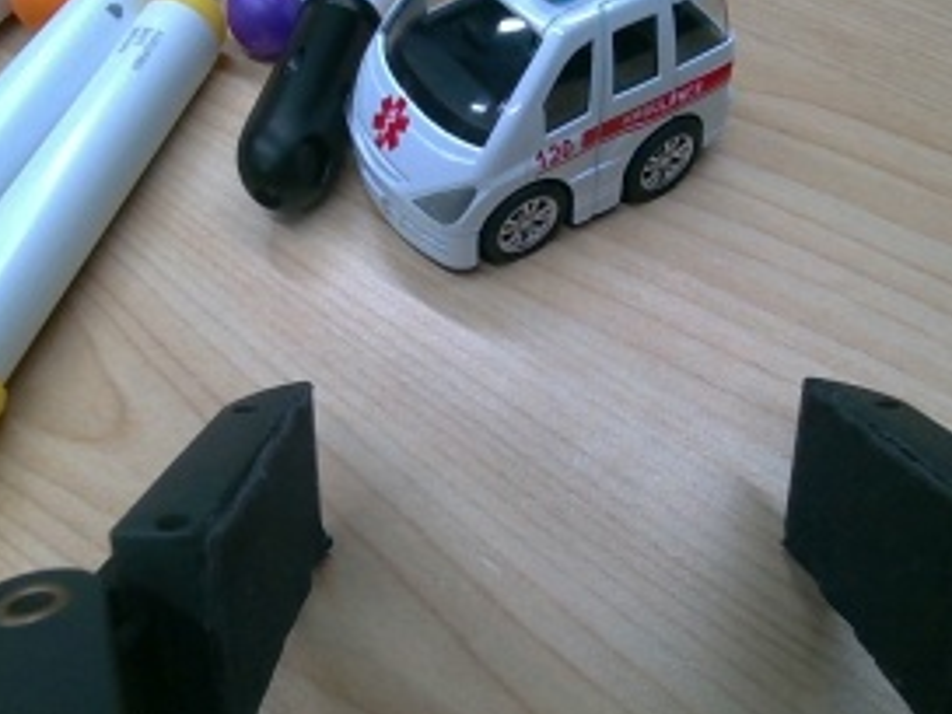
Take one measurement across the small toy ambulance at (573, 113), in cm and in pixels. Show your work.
Physical span ≈ 6.4 cm
Opposite edges: (348, 113), (726, 113)
Span in pixels = 726 − 348 = 378 px
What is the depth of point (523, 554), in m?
0.105
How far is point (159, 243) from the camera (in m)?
0.133
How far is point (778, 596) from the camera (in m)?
0.102
